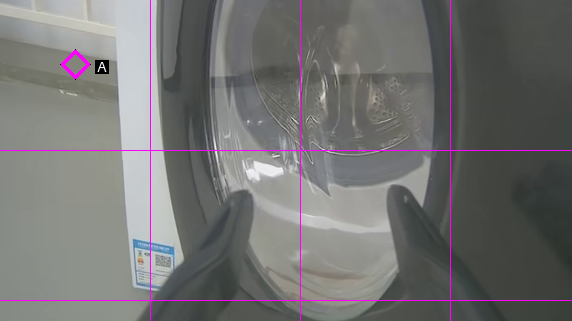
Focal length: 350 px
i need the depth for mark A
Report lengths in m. About 1.44 m.
